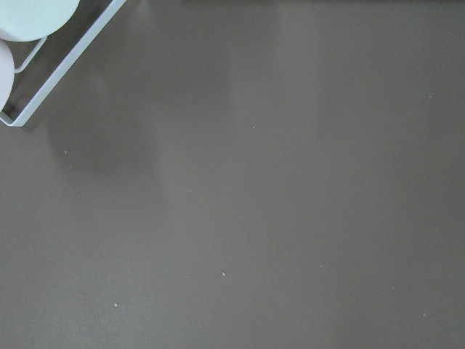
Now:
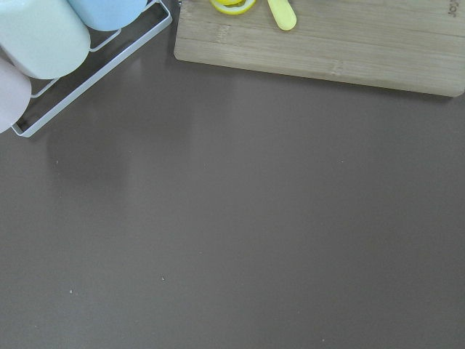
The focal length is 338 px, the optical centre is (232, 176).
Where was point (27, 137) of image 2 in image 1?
[20, 127]
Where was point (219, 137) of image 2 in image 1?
[268, 88]
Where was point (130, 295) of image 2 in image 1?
[187, 298]
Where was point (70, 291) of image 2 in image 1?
[115, 305]
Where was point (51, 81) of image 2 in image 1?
[37, 43]
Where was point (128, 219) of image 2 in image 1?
[168, 209]
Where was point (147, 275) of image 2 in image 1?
[204, 272]
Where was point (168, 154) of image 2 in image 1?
[206, 120]
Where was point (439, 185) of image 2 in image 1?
out of view
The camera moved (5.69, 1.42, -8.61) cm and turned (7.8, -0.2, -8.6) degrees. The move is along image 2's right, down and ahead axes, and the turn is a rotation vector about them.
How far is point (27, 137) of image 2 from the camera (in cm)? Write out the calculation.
In image 1: (20, 127)
Lens distortion: small
Without the rotation = (20, 127) rotated by (-7.8, 0.2, 8.6) degrees = (31, 143)
Shift in y = 143 - 137 = 6 px, too small to triangulate
Depth ~ 40.4 cm
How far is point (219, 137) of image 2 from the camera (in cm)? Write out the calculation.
In image 1: (268, 88)
Lens distortion: small
Without the rotation = (268, 88) rotated by (-7.8, 0.2, 8.6) degrees = (277, 142)
Shift in x = 277 - 219 = 58 px
Pixels from centre = 277 - 232 = 45 px
Depth = (focal length * move right - pixels from centre * move ahead) / shift = (338 * 5.69 - 45 * (-8.61)) / 58 = (1923.22 - (-387.45)) / 58 = 2310.67 / 58 = 39.8 cm
